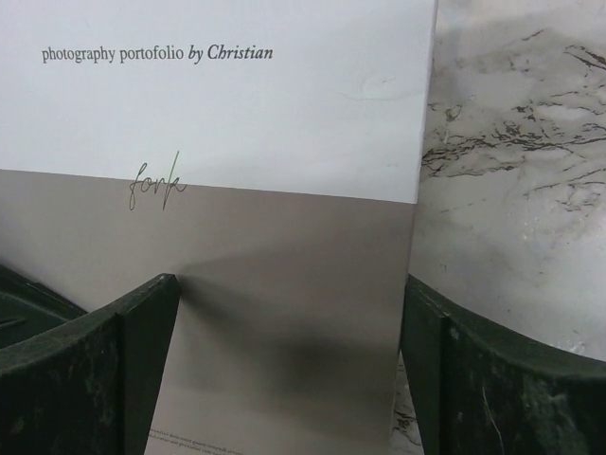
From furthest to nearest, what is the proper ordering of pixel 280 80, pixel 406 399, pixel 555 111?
pixel 406 399, pixel 555 111, pixel 280 80

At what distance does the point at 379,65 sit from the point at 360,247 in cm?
5.4

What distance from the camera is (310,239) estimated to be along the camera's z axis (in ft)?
0.439

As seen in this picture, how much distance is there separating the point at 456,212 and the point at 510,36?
8.3cm

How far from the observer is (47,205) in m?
0.159

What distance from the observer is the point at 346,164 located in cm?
12.4

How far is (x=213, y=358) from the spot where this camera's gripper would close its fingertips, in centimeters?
4.2

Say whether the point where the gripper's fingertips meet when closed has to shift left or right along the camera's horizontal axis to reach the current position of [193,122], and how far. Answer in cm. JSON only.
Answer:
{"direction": "left", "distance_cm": 2.8}

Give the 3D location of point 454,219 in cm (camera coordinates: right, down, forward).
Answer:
(7.1, -0.4, 19.5)

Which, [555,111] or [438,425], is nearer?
[438,425]

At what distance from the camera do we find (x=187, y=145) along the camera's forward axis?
137 mm

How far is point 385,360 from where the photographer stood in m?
0.138

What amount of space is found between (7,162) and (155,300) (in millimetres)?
93

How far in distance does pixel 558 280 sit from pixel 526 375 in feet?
0.427

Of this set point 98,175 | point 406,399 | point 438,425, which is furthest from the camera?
point 406,399

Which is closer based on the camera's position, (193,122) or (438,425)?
(438,425)

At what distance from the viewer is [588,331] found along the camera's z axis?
0.165 m

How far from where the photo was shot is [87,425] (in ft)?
0.276

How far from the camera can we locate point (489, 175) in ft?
0.616

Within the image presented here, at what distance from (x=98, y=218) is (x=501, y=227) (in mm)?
169

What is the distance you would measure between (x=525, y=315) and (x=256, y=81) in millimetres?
147

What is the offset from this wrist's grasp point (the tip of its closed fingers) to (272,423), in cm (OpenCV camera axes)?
(-0.4, 5.7, 0.9)

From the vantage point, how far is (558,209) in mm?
173

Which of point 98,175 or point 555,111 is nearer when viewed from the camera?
point 98,175

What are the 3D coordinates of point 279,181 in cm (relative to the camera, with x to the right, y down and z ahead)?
(-0.7, -1.5, 13.2)

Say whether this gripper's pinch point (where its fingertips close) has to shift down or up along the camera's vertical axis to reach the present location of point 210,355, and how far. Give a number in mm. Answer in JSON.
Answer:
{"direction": "down", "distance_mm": 30}

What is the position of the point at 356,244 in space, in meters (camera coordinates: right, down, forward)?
(0.017, 0.005, 0.130)
